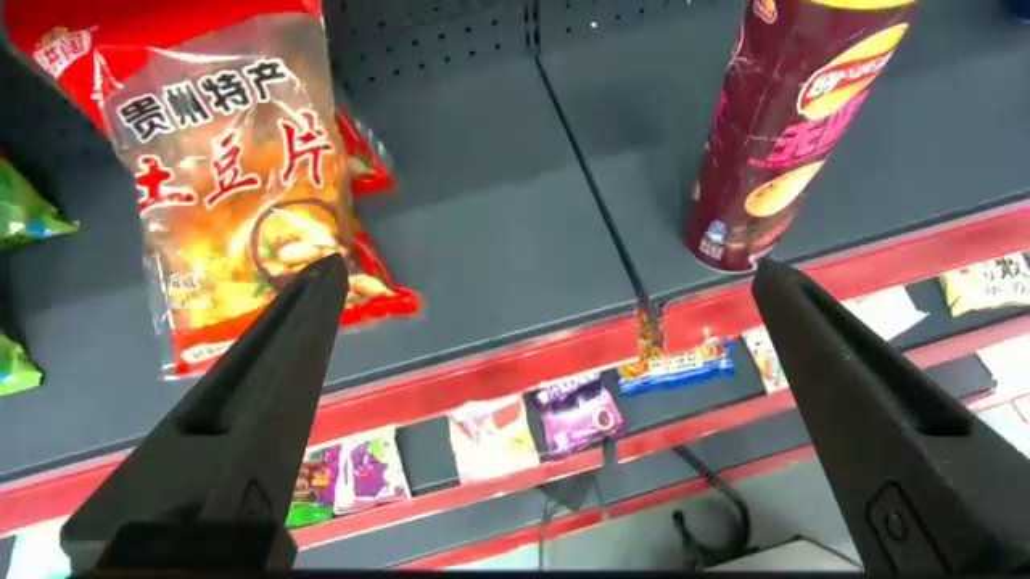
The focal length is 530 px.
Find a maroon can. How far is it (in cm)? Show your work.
Position in the image: (791, 131)
Edges: (724, 80), (834, 146)
Apparent size = √((834 − 724)² + (146 − 80)²) = 128 px
True size ≈ 6.9 cm
Depth = focal length × true size / apparent size = 530 × 6.9 / 128 = 28.6 cm
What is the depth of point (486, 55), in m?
0.500
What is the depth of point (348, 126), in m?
0.423
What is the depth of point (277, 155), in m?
0.337
